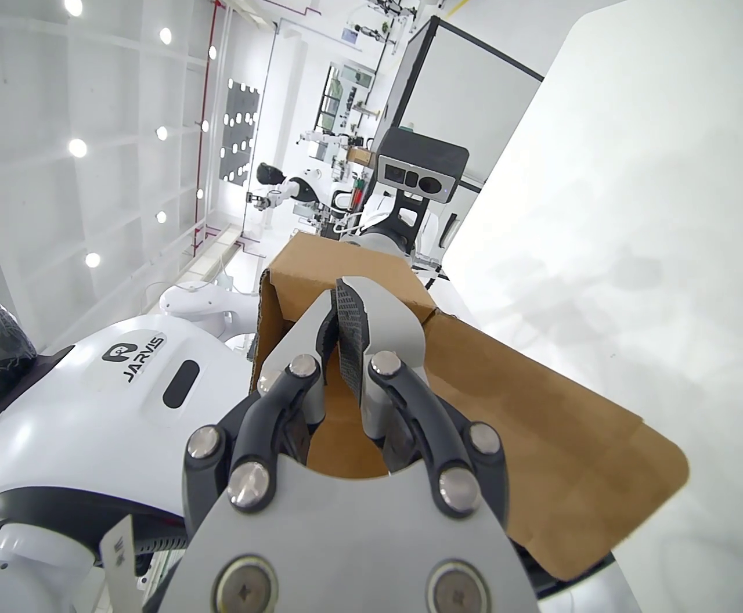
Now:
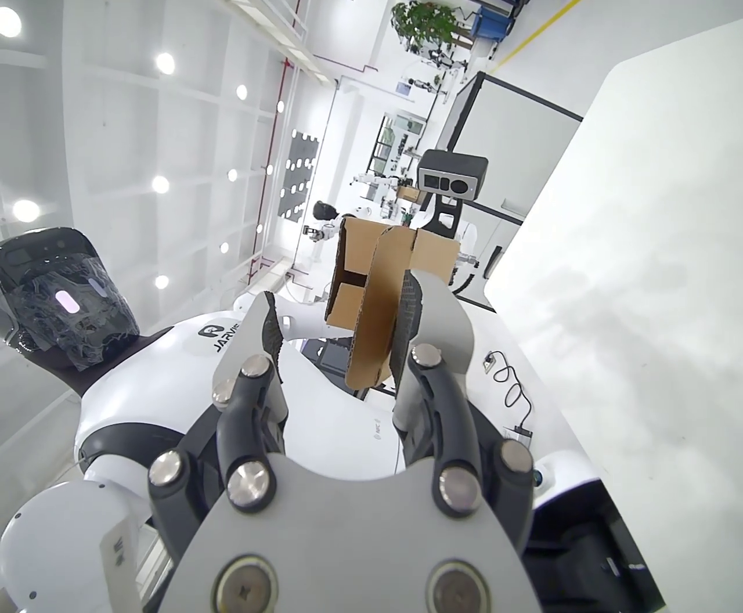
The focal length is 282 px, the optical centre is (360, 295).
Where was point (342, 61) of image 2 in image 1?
[281, 3]
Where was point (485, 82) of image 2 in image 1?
[439, 29]
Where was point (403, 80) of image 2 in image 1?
[349, 26]
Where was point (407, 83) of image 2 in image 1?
[354, 29]
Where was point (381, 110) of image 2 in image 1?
[327, 59]
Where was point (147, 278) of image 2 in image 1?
[75, 257]
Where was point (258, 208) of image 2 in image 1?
[196, 170]
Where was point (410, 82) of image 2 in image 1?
[356, 29]
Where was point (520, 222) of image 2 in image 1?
[477, 189]
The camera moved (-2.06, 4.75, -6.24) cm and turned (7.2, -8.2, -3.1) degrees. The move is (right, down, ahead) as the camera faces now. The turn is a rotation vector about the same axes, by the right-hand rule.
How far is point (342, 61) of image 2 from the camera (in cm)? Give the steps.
Same point in image 1: (281, 3)
Lens distortion: too large to triangulate
Depth by eye: about 597.0 cm
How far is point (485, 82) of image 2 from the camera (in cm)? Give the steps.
Same point in image 1: (439, 29)
Lens distortion: too large to triangulate
Depth by eye: about 84.6 cm
